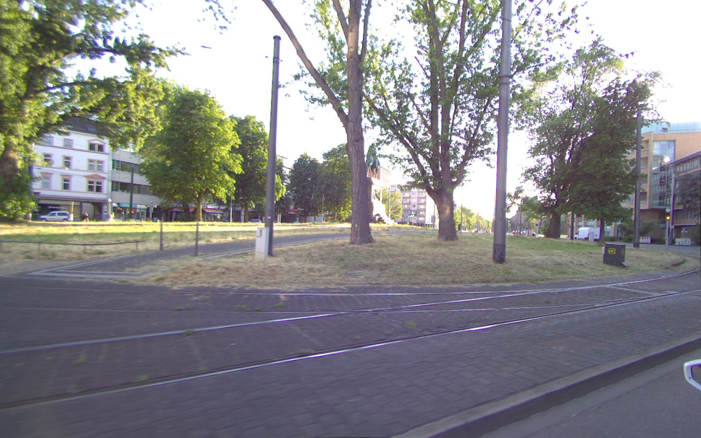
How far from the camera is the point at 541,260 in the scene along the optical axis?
14593 millimetres

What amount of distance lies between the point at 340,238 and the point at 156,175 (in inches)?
1009

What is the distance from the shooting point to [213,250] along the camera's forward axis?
12774 mm

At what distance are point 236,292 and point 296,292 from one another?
129 cm

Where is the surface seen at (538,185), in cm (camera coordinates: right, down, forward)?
(2047, -380, 3971)

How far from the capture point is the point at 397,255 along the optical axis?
12143 mm

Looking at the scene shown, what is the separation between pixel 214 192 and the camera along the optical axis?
4668 cm

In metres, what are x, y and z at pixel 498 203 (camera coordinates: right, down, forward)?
(4.74, -0.57, 11.68)

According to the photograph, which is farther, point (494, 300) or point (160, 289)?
point (494, 300)

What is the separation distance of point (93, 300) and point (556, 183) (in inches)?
1504

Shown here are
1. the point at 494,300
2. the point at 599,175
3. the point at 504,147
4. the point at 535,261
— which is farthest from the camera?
the point at 599,175

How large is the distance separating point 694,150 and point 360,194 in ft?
306

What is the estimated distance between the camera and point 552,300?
862cm

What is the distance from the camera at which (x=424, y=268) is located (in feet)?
34.4

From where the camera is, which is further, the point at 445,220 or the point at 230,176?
the point at 230,176

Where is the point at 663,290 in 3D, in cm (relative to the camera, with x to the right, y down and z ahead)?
(933, 198, 1079)

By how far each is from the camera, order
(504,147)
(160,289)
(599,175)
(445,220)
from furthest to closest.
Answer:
1. (599,175)
2. (445,220)
3. (504,147)
4. (160,289)

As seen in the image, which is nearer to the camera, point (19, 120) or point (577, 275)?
point (577, 275)

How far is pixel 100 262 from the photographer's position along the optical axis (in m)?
10.2

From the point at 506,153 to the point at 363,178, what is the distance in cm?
492

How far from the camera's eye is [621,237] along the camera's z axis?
228ft

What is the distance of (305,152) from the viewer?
252 ft

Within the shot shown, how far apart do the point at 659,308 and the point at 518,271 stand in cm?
396
